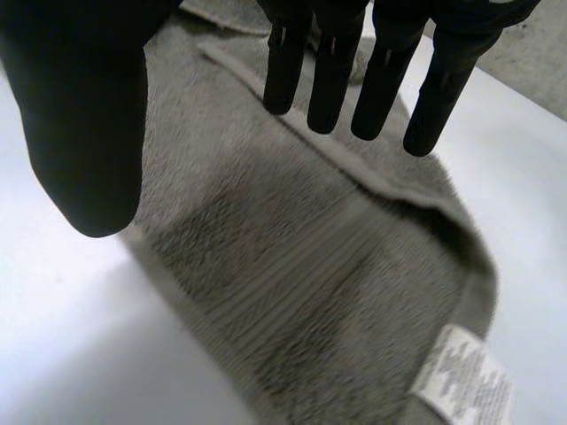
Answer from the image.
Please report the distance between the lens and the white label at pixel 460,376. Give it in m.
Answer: Somewhere near 0.157 metres.
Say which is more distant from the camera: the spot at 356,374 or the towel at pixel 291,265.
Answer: The towel at pixel 291,265, by depth.
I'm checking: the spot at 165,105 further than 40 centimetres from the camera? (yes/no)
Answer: no
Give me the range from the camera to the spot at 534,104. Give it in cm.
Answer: Somewhere near 53.8 centimetres.
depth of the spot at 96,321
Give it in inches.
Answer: 5.2 inches.
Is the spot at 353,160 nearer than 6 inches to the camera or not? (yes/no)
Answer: no
